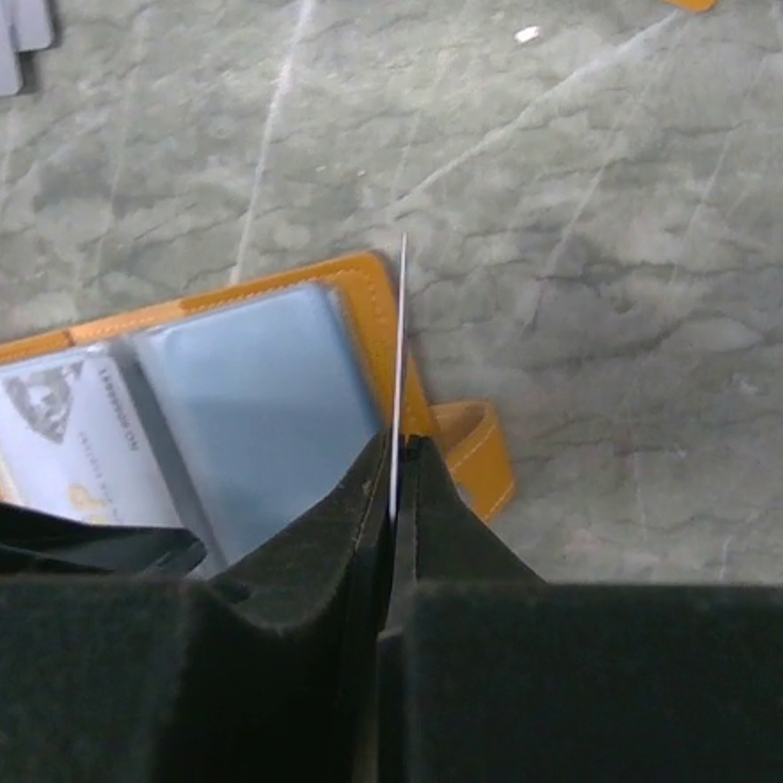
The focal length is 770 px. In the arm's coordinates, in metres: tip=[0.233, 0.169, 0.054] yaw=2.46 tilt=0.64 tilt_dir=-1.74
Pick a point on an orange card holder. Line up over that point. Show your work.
Orange card holder: at (464, 427)
Where the gripper would land: (473, 374)
Offset right in the picture ≈ -0.001 m
Offset up in the picture ≈ -0.013 m
Picture right, in the arm's axes = (cos(yaw), sin(yaw)) = (cos(2.46), sin(2.46)) = (-0.777, 0.630)
Picture up, in the arm's axes = (-sin(yaw), cos(yaw)) = (-0.630, -0.777)
Move = offset right × picture right + offset up × picture up = -0.001 × (-0.777, 0.630) + (-0.013) × (-0.630, -0.777) = (0.009, 0.009) m
Goal = tip + move = (0.233, 0.169) + (0.009, 0.009) = (0.242, 0.178) m
Distance to move = √(0.009² + 0.009²) = 0.013 m
Lined up before the move (within 0.02 m)? 0.013 < 0.02, so yes
